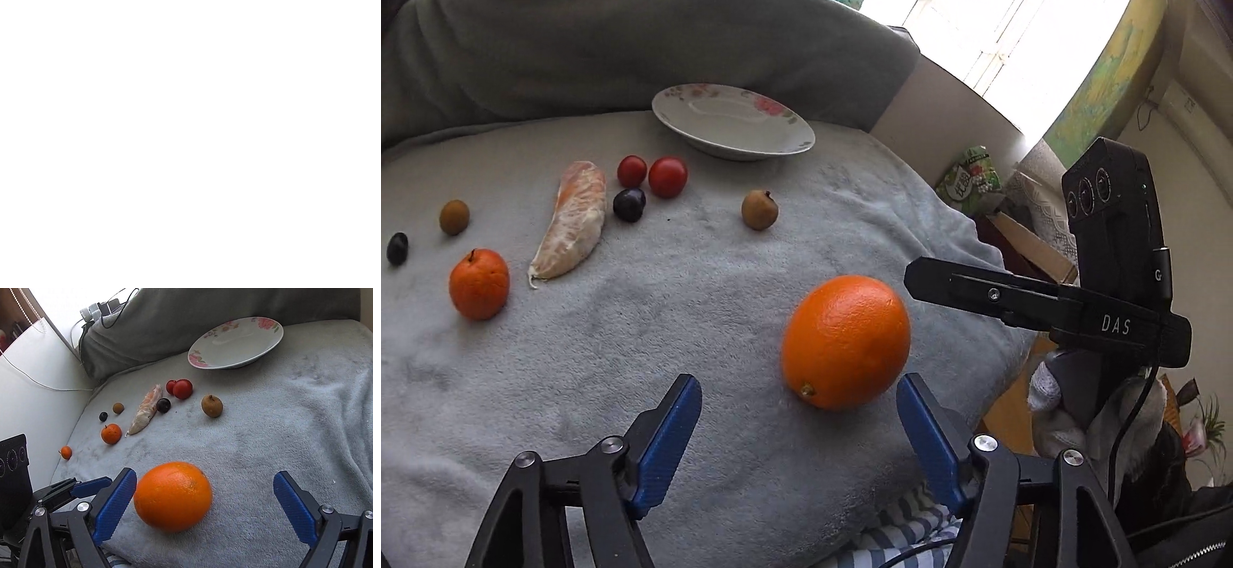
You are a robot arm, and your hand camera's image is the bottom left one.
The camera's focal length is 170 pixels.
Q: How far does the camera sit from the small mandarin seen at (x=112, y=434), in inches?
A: Its depth is about 11.3 in.
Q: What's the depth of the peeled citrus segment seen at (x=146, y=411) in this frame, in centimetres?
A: Close to 28.2 cm.
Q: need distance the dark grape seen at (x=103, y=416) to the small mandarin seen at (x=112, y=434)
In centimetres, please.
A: I get 12.7 cm.
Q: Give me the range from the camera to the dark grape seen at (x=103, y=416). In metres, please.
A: 0.380 m from the camera.
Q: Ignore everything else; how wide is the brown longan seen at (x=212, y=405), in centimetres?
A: That'd be about 3.1 cm.
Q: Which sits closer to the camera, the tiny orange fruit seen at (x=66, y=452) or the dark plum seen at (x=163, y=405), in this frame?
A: Looks like the dark plum.
